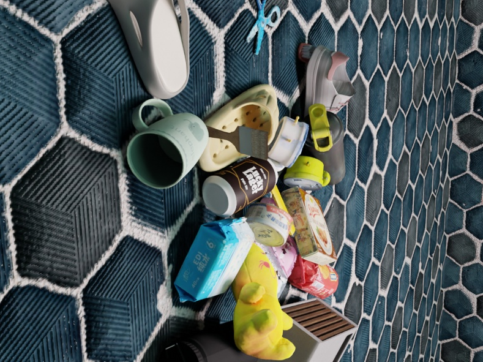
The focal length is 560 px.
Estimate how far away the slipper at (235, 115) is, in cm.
96.2
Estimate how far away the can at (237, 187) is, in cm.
93.7
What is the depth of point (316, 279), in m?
1.232
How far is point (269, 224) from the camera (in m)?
0.978
